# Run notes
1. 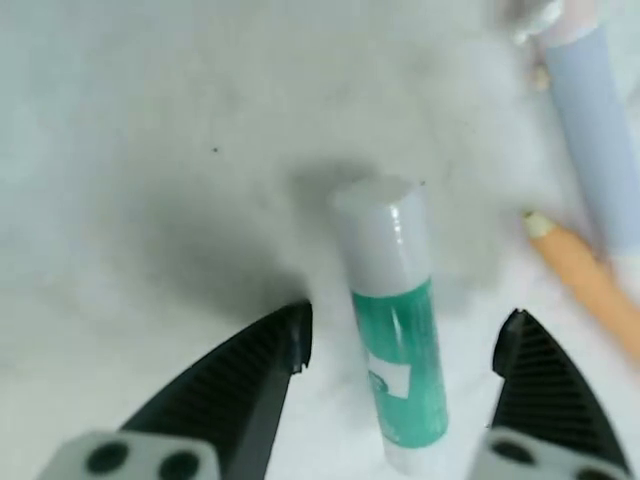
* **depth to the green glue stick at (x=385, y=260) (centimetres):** 11.9
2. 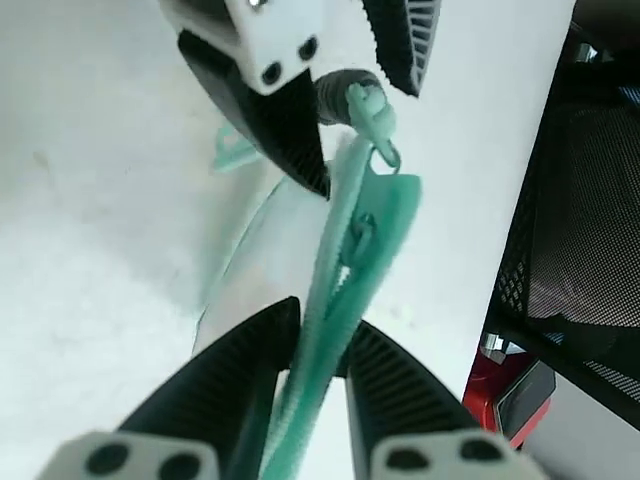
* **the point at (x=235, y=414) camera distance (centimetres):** 8.8
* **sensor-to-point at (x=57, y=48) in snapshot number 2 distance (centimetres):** 23.2
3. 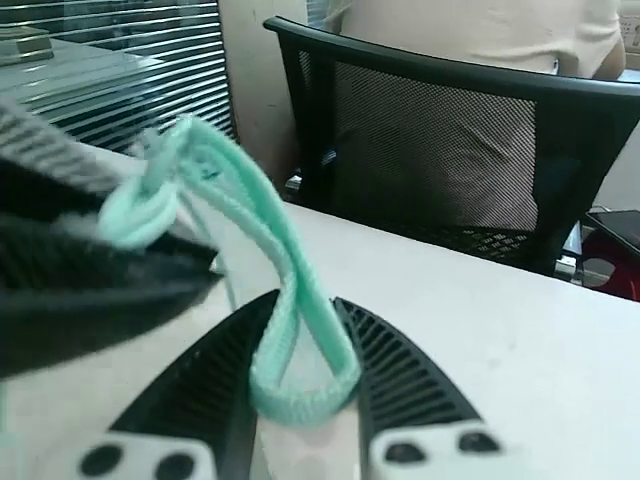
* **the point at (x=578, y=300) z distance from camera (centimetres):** 39.9
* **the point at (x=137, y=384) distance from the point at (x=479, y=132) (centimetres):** 49.0
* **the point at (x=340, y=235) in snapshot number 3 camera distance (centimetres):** 44.1
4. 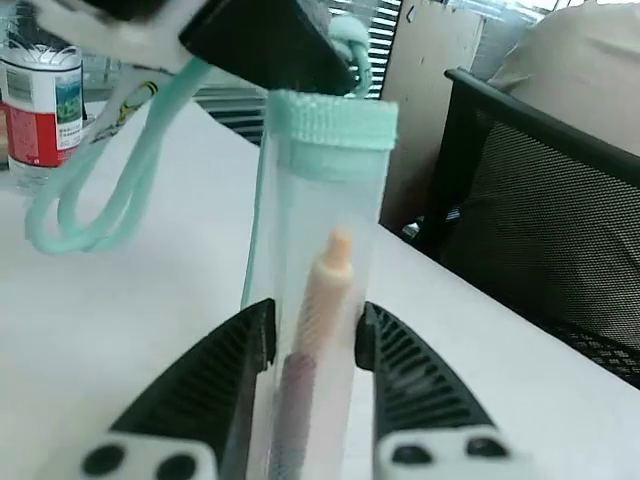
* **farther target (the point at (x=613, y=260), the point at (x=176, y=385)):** point at (x=613, y=260)
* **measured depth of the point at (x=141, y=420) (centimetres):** 8.2
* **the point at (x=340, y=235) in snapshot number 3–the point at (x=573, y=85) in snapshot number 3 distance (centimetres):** 31.8
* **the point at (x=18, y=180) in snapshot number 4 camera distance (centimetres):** 42.9
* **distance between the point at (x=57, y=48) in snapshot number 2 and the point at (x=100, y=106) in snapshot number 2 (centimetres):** 3.4
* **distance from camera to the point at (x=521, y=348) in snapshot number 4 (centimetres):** 45.7
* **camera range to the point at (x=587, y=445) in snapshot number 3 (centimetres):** 29.1
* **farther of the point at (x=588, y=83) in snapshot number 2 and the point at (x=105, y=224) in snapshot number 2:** point at (x=588, y=83) in snapshot number 2
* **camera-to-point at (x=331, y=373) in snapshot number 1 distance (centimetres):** 14.7
